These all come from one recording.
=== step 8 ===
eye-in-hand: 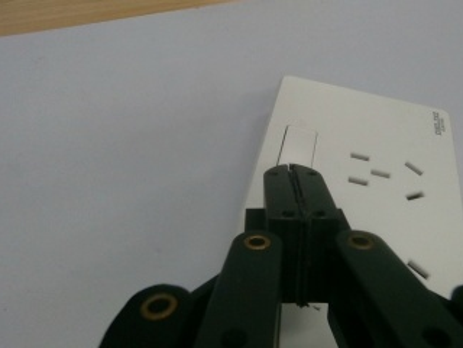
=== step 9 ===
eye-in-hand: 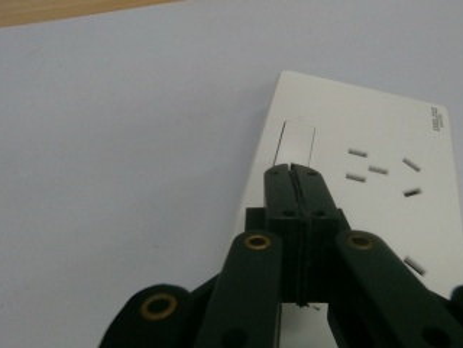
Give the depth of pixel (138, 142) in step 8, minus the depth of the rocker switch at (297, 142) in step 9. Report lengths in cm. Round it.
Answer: 3 cm
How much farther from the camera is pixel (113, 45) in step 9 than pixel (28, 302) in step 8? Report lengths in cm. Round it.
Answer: 8 cm
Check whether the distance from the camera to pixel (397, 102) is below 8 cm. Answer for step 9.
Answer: No
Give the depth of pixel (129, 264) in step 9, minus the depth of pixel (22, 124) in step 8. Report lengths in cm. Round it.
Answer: -4 cm
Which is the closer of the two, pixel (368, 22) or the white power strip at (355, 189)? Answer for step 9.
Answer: The white power strip at (355, 189)
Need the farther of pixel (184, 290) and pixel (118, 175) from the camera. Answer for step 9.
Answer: Pixel (118, 175)
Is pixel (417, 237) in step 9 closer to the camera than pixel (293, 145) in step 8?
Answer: Yes
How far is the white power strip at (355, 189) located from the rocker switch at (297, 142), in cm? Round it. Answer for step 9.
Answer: 3 cm
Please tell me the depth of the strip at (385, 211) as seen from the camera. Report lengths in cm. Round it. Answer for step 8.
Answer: 12 cm
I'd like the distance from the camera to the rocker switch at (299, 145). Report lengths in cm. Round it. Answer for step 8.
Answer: 13 cm
